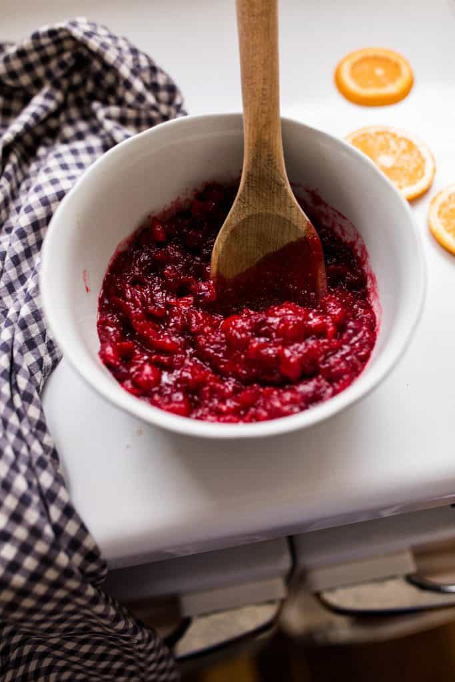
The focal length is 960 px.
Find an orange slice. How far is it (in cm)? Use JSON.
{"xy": [398, 158], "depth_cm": 71.5}
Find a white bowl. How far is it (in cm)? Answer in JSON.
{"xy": [186, 171], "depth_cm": 65.6}
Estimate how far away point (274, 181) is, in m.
0.619
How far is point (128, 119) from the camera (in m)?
0.734
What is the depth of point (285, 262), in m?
0.653
